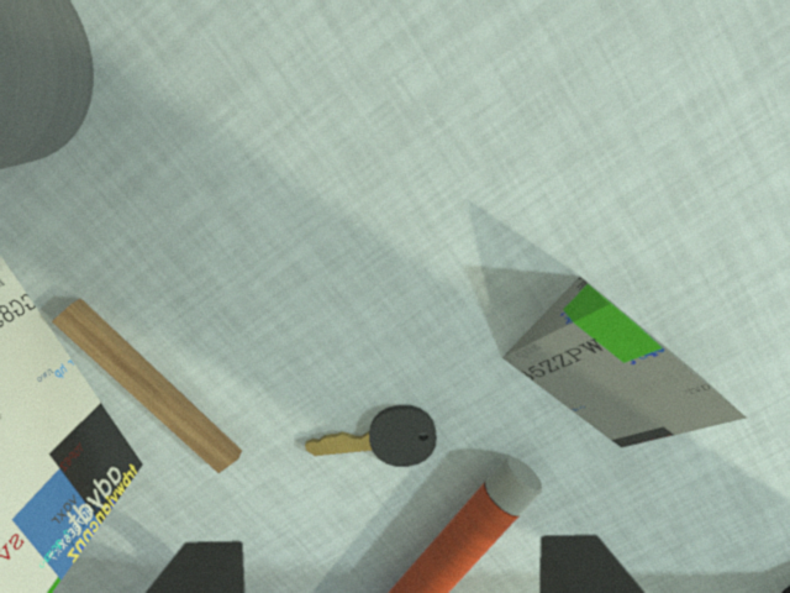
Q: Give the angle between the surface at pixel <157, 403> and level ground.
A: 0°
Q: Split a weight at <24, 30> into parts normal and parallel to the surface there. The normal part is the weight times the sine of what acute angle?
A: 3°
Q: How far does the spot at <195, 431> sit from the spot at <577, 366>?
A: 14.8 cm
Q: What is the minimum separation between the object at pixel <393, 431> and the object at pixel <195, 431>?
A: 2.7 cm
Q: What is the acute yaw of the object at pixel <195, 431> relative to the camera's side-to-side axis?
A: 51°
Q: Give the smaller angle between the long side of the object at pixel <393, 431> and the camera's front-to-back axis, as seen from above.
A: 89°
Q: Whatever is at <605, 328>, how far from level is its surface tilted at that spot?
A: 35°
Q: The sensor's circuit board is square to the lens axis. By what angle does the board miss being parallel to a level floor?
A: 20°
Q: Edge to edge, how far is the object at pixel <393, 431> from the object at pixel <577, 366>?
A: 3.7 cm
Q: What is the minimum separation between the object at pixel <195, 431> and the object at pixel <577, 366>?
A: 11.2 cm
